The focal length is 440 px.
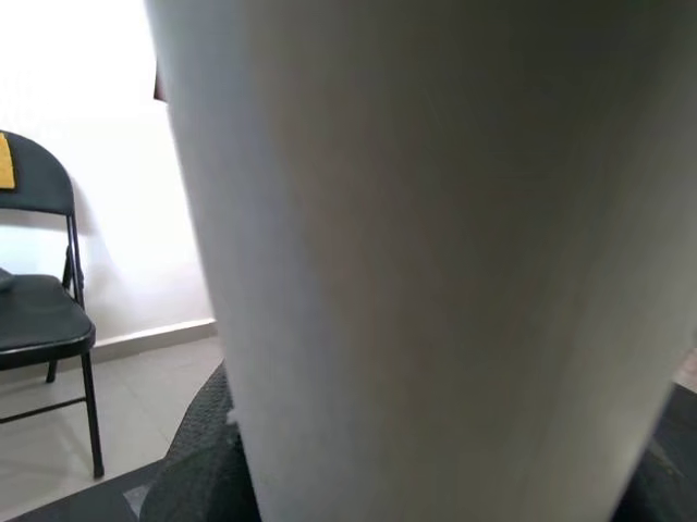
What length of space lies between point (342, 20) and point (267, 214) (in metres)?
0.021

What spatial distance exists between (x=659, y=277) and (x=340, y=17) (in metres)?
0.044

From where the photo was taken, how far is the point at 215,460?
62 mm

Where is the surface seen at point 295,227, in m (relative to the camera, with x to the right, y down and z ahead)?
(-0.006, -0.003, 0.048)

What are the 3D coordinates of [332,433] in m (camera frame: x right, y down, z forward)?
(-0.002, 0.022, 0.056)

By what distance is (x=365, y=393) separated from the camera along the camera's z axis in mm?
53

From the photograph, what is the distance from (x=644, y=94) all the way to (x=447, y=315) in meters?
0.028

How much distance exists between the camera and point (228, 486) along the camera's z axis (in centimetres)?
6.0

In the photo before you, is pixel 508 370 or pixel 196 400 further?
pixel 196 400

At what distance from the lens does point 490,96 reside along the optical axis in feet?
0.131

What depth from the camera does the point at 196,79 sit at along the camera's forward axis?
0.158 feet

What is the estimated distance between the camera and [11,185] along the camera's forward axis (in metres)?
0.984

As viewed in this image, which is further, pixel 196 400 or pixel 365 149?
pixel 196 400

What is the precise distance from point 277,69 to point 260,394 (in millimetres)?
41

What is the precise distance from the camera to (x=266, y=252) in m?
0.051

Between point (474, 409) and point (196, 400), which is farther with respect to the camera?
point (196, 400)

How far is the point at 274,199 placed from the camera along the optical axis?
48mm

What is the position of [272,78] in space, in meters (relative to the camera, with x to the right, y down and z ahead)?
(-0.008, -0.018, 0.044)

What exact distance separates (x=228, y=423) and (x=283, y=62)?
5.2 cm

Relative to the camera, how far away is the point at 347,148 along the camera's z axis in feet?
0.144
